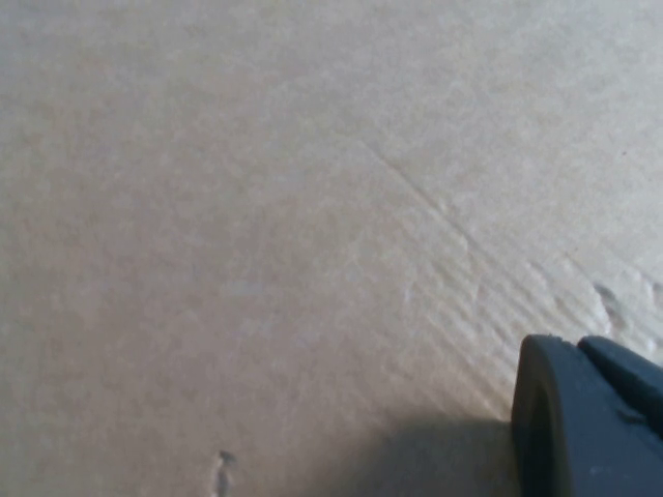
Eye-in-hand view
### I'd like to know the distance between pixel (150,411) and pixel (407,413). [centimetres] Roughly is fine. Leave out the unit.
5

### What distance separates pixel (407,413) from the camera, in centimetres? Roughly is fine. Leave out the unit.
12

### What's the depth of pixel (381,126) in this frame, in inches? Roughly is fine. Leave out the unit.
6

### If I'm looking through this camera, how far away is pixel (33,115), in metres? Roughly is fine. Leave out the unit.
0.15

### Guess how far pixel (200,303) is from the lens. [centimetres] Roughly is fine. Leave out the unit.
13

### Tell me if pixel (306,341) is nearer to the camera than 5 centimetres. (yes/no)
no

